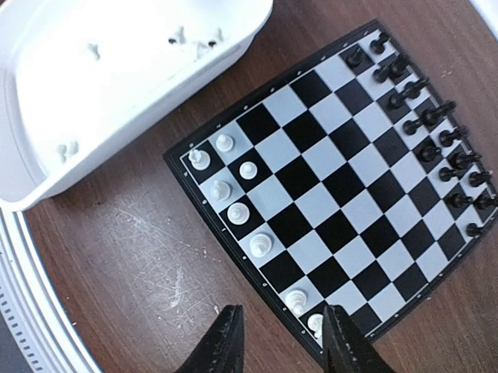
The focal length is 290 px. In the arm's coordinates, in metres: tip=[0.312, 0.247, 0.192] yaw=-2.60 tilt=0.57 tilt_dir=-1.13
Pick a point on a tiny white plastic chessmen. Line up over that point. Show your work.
Tiny white plastic chessmen: at (261, 243)
Spot straight below the gripper: (271, 252)
Error right in the picture ~ -0.009 m
Error up in the picture ~ 0.009 m
Picture right, in the arm's axes = (cos(yaw), sin(yaw)) = (cos(-2.60), sin(-2.60)) = (-0.857, -0.516)
Picture up, in the arm's axes = (-sin(yaw), cos(yaw)) = (0.516, -0.857)
Move = error right * picture right + error up * picture up = -0.009 * (-0.857, -0.516) + 0.009 * (0.516, -0.857) = (0.012, -0.003) m
Goal = tip + move = (0.312, 0.247) + (0.012, -0.003) = (0.324, 0.244) m
Distance to move = sqrt(0.012**2 + (-0.003)**2) = 0.012 m
Lined up already (within 0.02 m)? 0.012 < 0.02, so yes
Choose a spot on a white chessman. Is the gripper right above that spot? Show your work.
White chessman: at (296, 299)
Spot straight below the gripper: (271, 252)
Error right in the picture ~ 0.022 m
Error up in the picture ~ -0.046 m
Picture right, in the arm's axes = (cos(yaw), sin(yaw)) = (cos(-2.60), sin(-2.60)) = (-0.857, -0.516)
Picture up, in the arm's axes = (-sin(yaw), cos(yaw)) = (0.516, -0.857)
Move = error right * picture right + error up * picture up = 0.022 * (-0.857, -0.516) + (-0.046) * (0.516, -0.857) = (-0.043, 0.028) m
Goal = tip + move = (0.312, 0.247) + (-0.043, 0.028) = (0.269, 0.275) m
Distance to move = sqrt((-0.043)**2 + 0.028**2) = 0.051 m
Lined up (within 0.02 m)? 0.051 >= 0.02, so no
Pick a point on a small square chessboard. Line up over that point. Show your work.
Small square chessboard: at (363, 222)
Spot straight below the gripper: (271, 252)
Error right in the picture ~ 0.087 m
Error up in the picture ~ 0.025 m
Picture right, in the arm's axes = (cos(yaw), sin(yaw)) = (cos(-2.60), sin(-2.60)) = (-0.857, -0.516)
Picture up, in the arm's axes = (-sin(yaw), cos(yaw)) = (0.516, -0.857)
Move = error right * picture right + error up * picture up = 0.087 * (-0.857, -0.516) + 0.025 * (0.516, -0.857) = (-0.062, -0.066) m
Goal = tip + move = (0.312, 0.247) + (-0.062, -0.066) = (0.250, 0.181) m
Distance to move = sqrt((-0.062)**2 + (-0.066)**2) = 0.091 m
Lined up already (within 0.02 m)? 0.091 >= 0.02, so no
